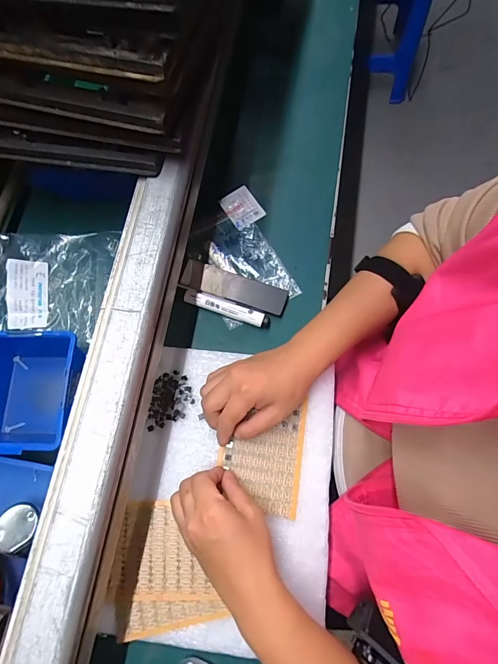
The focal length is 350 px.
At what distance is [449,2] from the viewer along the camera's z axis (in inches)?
47.02

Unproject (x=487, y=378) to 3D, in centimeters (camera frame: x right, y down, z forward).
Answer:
(14.5, 2.8, 22.3)

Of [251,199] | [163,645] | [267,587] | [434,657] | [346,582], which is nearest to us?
[434,657]

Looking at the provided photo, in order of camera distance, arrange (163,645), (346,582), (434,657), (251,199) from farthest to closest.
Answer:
(251,199)
(346,582)
(163,645)
(434,657)

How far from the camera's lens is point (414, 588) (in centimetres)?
22.1

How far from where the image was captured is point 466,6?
4.087 ft

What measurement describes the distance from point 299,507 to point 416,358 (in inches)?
7.63

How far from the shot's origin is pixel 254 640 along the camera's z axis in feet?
0.893

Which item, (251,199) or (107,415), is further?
(251,199)

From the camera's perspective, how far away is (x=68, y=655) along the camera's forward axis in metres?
0.234

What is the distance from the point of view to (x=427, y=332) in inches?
10.69

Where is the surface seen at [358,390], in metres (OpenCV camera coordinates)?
(0.120, 0.065, 0.398)

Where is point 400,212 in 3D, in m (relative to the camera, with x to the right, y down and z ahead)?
(0.749, -0.599, 1.807)

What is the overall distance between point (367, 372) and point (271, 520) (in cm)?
18.8

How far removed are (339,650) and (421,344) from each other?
0.246 metres

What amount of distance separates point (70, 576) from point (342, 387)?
31.6cm

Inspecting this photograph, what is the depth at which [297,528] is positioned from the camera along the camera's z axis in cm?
34.9

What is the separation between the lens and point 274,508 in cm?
35.3

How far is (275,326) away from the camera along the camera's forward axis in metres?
0.418

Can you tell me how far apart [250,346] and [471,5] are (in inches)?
62.71

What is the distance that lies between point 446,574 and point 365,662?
0.153 meters

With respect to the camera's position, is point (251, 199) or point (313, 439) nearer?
point (313, 439)
